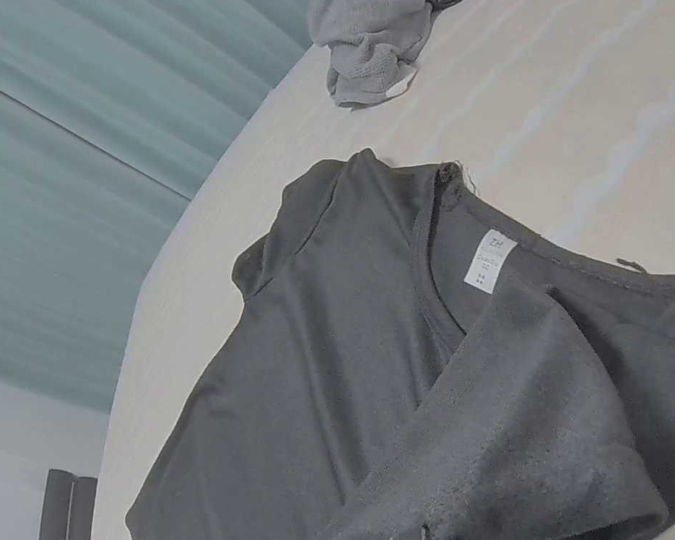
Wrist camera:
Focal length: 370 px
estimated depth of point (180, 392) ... 49.6 centimetres.
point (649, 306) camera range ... 11.1 centimetres.
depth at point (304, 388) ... 25.2 centimetres.
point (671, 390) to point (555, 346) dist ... 4.1 centimetres.
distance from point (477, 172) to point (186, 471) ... 39.5 centimetres.
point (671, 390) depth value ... 8.0 centimetres.
